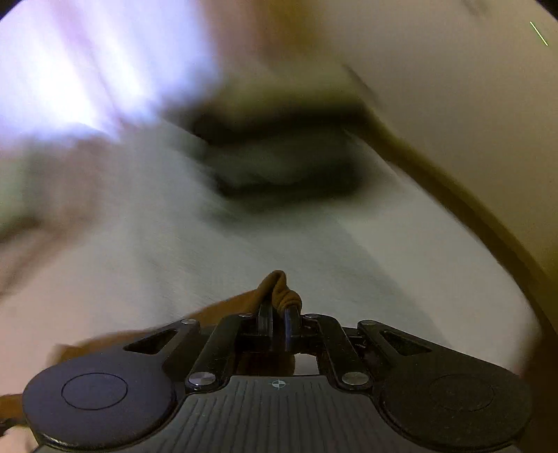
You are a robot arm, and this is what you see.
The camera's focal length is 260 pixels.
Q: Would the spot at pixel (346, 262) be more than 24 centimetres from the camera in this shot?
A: Yes.
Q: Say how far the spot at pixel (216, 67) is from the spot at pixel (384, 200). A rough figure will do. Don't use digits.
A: One hundred thirty-six centimetres.
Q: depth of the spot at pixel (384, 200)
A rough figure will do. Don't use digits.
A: Forty-eight centimetres.
